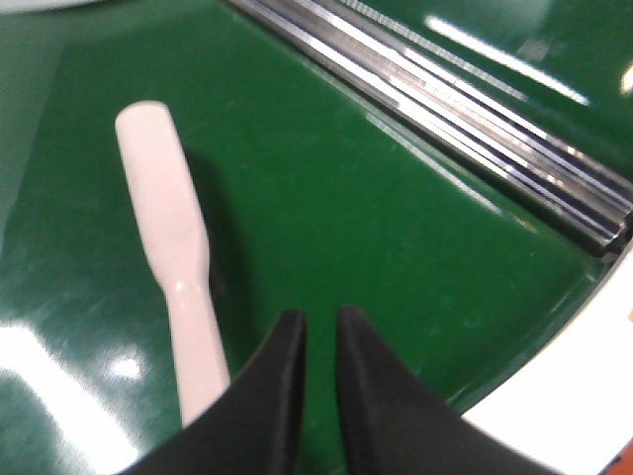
**Question:** How far from the camera would you say the surface at <474, 346> is?
[a] 0.16 metres
[b] 0.04 metres
[c] 0.32 metres
[d] 0.08 metres
**Answer:** c

**Question:** Along the viewing direction, how far away is the surface at <482, 326>?
[a] 0.15 metres
[b] 0.33 metres
**Answer:** b

**Question:** Need the closer of the surface at <226, 321> and the surface at <318, 68> to the camera.
[a] the surface at <318, 68>
[b] the surface at <226, 321>
**Answer:** b

**Question:** Is the separation between the surface at <148, 234> and the camera under 0.16 metres?
[a] No
[b] Yes
**Answer:** a

**Question:** What's the range from the camera to the surface at <67, 340>?
[a] 0.08 metres
[b] 0.32 metres
[c] 0.16 metres
**Answer:** b

**Question:** Depth estimate for the surface at <452, 264>, please.
[a] 0.13 metres
[b] 0.35 metres
[c] 0.21 metres
[d] 0.08 metres
**Answer:** b

**Question:** How far do you reckon the surface at <482, 326> is from the surface at <67, 340>?
[a] 0.27 metres
[b] 1.11 metres
[c] 0.55 metres
**Answer:** a

